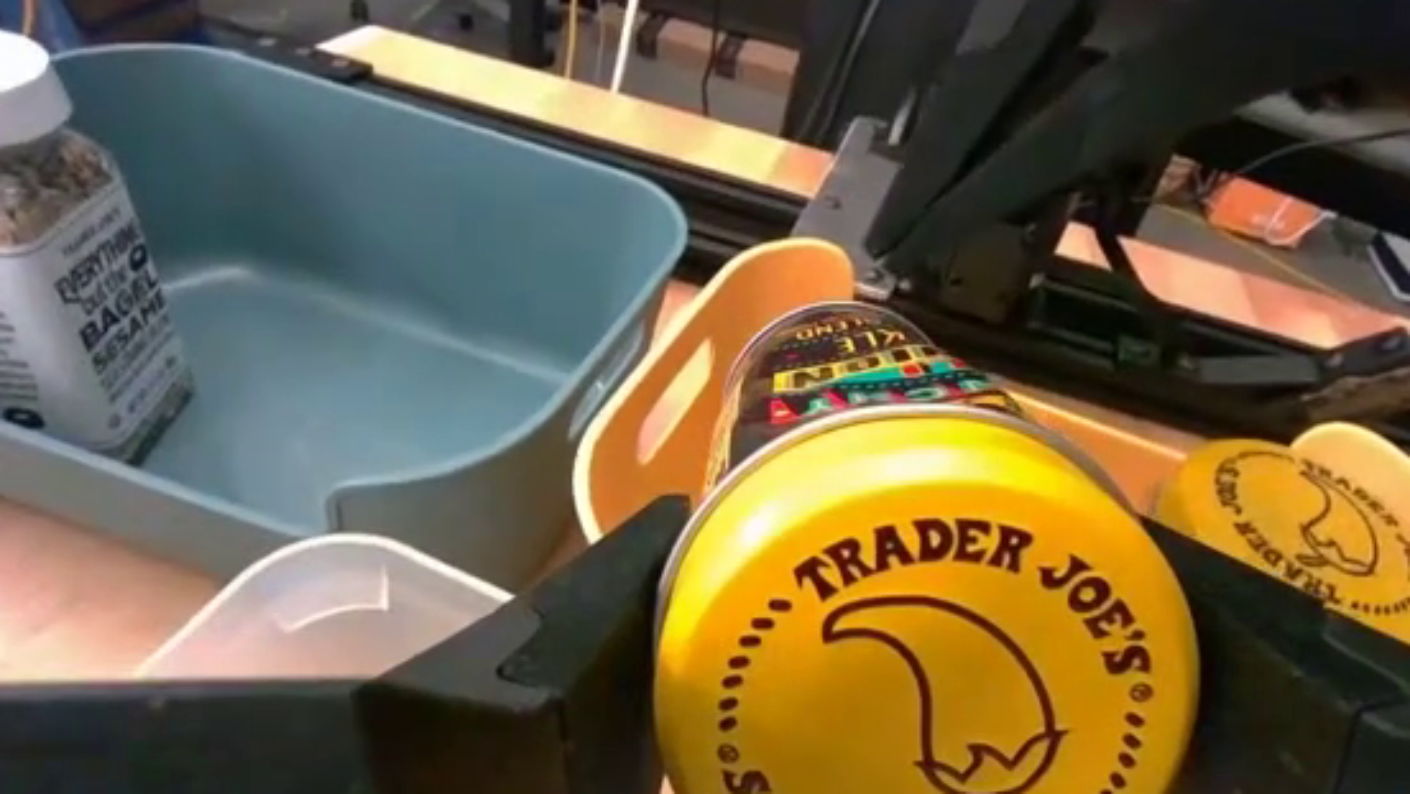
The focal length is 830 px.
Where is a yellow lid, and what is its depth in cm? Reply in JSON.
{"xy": [925, 642], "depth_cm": 6.9}
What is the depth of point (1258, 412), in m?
0.341
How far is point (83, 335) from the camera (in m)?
0.209
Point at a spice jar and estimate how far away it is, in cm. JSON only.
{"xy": [75, 356], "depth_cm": 20.8}
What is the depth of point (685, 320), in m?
0.212
